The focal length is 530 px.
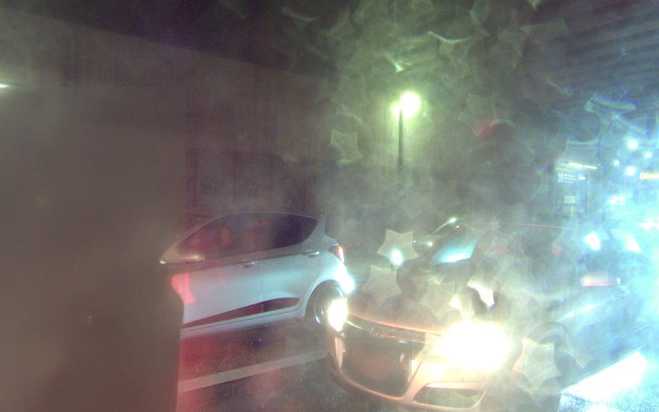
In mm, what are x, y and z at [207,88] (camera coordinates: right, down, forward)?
(-2803, -2620, 12190)

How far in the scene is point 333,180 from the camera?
48.6 ft

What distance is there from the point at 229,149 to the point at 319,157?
2.79m

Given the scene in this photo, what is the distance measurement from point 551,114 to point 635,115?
140 inches

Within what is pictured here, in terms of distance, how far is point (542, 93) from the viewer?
708 inches

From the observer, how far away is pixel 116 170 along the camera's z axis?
10865 millimetres

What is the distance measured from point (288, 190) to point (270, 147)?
119cm

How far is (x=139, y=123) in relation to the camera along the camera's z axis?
11.1 meters

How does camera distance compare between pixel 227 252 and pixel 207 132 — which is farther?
pixel 207 132

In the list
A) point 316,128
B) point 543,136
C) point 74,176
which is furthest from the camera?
point 543,136

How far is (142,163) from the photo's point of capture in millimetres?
11220

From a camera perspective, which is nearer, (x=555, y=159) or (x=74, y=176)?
(x=74, y=176)

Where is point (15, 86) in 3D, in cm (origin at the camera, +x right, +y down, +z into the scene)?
(-535, -197, 907)

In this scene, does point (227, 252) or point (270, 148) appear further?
point (270, 148)

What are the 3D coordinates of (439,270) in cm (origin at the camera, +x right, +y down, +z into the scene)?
(99, 56, 472)

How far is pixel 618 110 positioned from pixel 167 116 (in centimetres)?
1785

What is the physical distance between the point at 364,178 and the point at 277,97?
12.1ft

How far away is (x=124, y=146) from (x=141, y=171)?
0.61 meters

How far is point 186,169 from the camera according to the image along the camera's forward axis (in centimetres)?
1188

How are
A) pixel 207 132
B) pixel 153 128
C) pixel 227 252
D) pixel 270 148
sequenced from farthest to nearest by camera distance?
pixel 270 148, pixel 207 132, pixel 153 128, pixel 227 252

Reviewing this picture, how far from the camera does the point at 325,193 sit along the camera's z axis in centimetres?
1457

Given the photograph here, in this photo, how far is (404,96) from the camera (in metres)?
16.7

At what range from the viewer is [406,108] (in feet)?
55.3
